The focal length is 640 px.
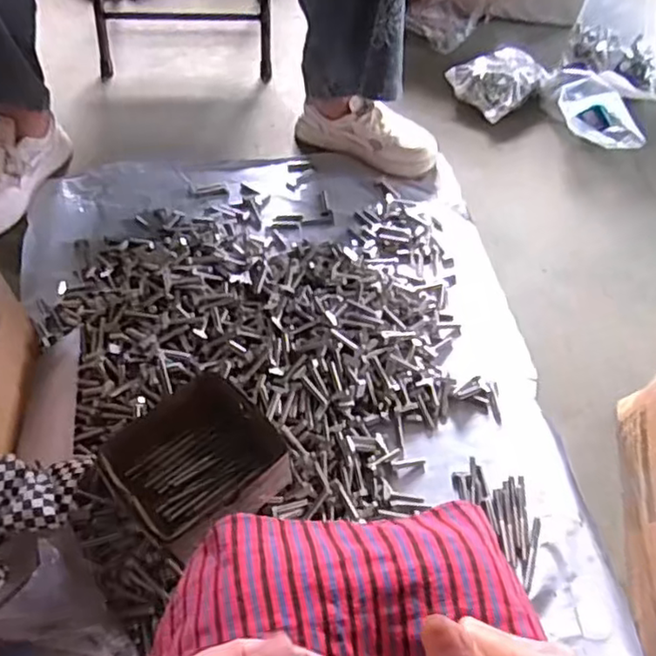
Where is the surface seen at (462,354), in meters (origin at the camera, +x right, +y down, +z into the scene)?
(0.195, 0.041, 0.936)

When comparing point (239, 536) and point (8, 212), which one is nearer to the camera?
point (239, 536)

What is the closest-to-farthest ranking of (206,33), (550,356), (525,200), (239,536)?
(239,536), (550,356), (525,200), (206,33)

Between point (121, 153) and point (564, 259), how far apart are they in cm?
78.7

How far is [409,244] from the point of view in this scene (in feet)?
3.48

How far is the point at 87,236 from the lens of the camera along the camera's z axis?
1.04 m

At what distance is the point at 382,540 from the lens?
392 millimetres

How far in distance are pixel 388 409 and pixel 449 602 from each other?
1.614 ft

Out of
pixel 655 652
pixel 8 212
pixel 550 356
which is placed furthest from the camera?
pixel 8 212

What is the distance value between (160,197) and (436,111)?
554 mm

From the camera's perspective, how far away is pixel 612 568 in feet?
2.44

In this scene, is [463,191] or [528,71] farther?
[528,71]

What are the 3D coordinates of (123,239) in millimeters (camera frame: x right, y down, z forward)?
(-322, -136, 1028)

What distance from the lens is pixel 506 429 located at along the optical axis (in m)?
0.86

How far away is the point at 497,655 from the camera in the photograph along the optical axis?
0.25 metres

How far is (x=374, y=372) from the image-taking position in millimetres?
851

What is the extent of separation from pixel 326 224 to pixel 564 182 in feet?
1.45

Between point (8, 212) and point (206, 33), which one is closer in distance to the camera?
point (8, 212)

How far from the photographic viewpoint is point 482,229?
3.607ft

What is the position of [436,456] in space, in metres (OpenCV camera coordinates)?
(0.141, 0.171, 0.831)

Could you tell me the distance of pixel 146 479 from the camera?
0.67 metres

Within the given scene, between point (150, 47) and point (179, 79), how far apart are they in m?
0.11

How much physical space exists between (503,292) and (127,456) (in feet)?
2.07
